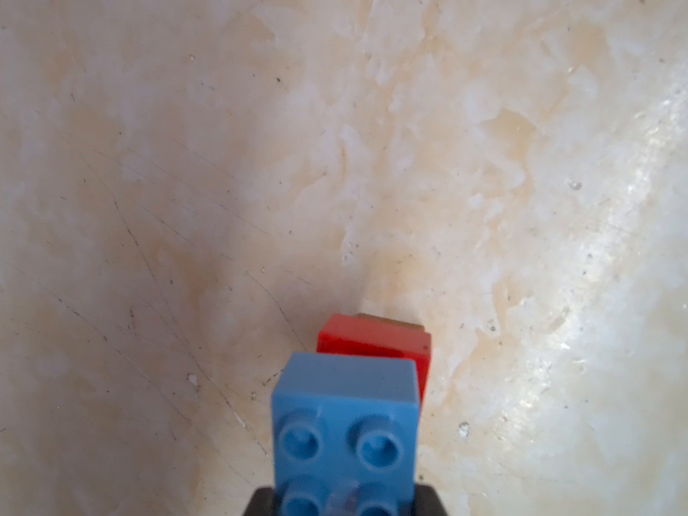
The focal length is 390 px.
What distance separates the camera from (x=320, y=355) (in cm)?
9.4

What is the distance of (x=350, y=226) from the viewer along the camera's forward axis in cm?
18.0

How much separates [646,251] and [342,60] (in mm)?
144

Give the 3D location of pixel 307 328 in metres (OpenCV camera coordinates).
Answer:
(-0.018, 0.033, 0.190)

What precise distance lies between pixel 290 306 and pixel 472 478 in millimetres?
118

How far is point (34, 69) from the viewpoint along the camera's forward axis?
0.20 metres

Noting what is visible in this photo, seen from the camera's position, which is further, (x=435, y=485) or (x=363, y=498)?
(x=435, y=485)

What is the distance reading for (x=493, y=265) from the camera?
16.9 centimetres

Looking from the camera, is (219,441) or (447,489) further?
(219,441)

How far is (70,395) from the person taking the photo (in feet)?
0.74

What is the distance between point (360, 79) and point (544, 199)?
0.09m

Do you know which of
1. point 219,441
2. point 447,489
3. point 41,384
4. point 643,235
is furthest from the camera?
point 41,384

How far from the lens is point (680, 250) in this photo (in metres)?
0.15

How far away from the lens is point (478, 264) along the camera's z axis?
0.558 feet

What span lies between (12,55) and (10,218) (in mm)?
79

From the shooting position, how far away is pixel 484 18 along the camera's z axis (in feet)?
0.52

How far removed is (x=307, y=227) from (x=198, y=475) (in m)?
0.15

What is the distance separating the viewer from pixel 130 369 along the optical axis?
0.21 m

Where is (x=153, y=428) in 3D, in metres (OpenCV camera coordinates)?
(-0.110, 0.093, 0.218)

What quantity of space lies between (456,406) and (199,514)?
0.534 feet

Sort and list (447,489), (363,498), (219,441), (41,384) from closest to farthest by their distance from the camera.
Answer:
(363,498) → (447,489) → (219,441) → (41,384)

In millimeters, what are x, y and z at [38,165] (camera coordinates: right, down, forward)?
(-163, -45, 210)

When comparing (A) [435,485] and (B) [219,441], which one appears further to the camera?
(B) [219,441]
